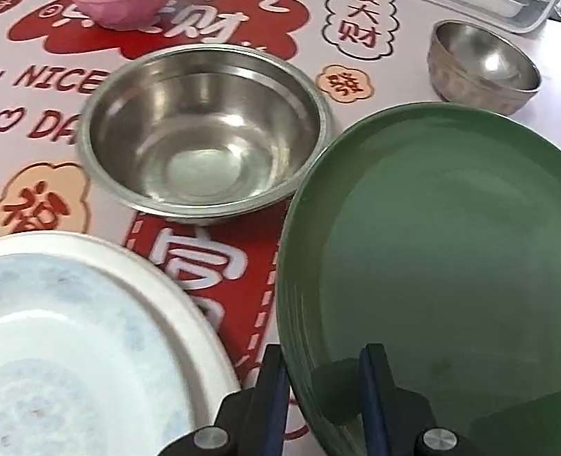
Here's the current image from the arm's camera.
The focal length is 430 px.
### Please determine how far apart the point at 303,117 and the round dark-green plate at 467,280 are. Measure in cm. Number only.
15.9

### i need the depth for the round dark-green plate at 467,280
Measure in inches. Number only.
5.7

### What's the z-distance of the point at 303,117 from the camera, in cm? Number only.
26.6

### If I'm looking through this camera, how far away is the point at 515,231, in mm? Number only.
156

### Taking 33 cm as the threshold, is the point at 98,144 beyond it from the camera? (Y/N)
N

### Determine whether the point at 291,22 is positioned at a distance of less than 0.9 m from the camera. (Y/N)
Y

